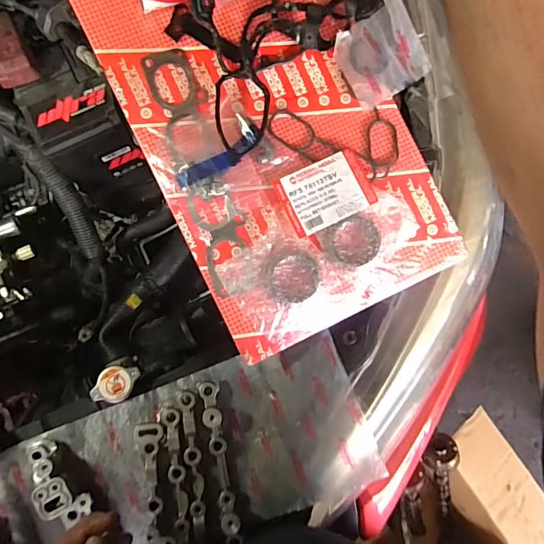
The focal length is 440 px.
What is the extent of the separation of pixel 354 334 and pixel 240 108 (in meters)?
0.292

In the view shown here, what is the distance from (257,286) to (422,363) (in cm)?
22.7

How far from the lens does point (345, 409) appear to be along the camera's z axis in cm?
50.8

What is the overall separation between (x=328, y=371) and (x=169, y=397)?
195mm

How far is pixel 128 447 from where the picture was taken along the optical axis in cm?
51.8

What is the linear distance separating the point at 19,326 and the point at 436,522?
128.9 cm

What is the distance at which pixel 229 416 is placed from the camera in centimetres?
53.2

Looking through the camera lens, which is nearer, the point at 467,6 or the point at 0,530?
the point at 467,6

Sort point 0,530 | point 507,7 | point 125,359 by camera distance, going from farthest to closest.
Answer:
point 125,359 > point 0,530 > point 507,7

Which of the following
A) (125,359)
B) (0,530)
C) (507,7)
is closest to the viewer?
(507,7)

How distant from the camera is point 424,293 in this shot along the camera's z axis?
0.523 meters

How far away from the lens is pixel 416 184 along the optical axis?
515 mm

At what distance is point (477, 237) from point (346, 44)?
0.270 m

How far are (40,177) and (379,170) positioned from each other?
0.424 m

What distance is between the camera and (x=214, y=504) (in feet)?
1.659

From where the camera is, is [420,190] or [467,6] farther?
[420,190]

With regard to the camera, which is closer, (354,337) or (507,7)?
(507,7)

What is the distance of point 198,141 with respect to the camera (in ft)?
1.583

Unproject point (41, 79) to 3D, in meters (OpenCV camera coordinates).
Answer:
(-0.270, -0.226, 0.505)

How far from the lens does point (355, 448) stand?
1.655 feet

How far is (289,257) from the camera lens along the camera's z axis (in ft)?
1.575

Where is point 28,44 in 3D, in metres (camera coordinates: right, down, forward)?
(-0.279, -0.261, 0.493)

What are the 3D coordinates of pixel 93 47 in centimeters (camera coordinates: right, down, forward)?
(-19.3, -24.2, 46.6)
